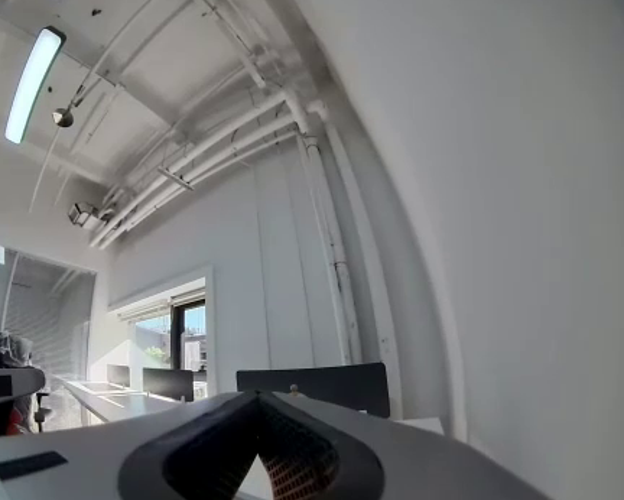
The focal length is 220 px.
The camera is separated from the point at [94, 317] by 198 cm.
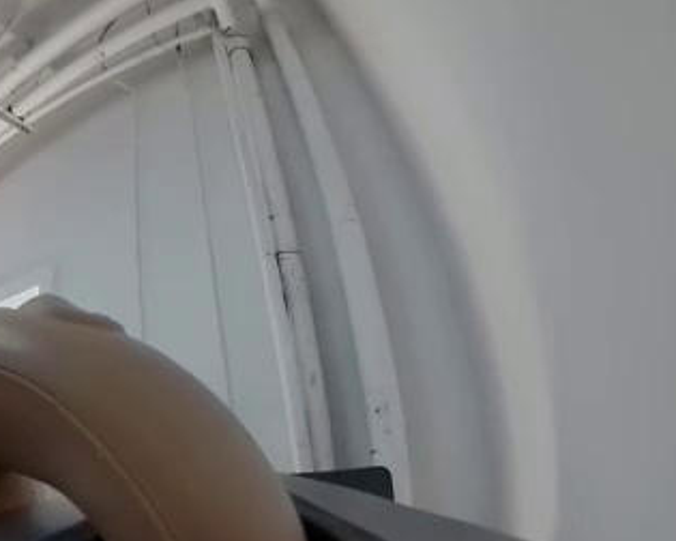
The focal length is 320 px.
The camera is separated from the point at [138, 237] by 112 cm.
